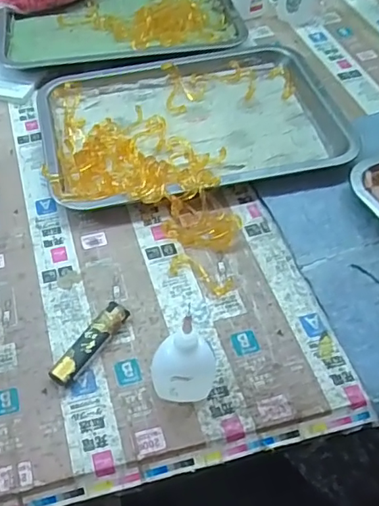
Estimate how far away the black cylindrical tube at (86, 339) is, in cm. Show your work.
Opposite edges: (123, 306), (54, 381)
Actual span: about 8.2 cm
Apparent span = sqrt((123 - 54)^2 + (381 - 306)^2) = 102 px
Focal length: about 520 px
Depth = focal length * actual span / apparent span = 520 * 8.2 / 102 = 41.8 cm
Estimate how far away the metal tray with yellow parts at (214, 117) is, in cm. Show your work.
Opposite edges: (43, 164), (343, 114)
Actual span: about 32.6 cm
Apparent span = sqrt((343 - 43)^2 + (164 - 114)^2) = 304 px
Depth = focal length * actual span / apparent span = 520 * 32.6 / 304 = 55.8 cm
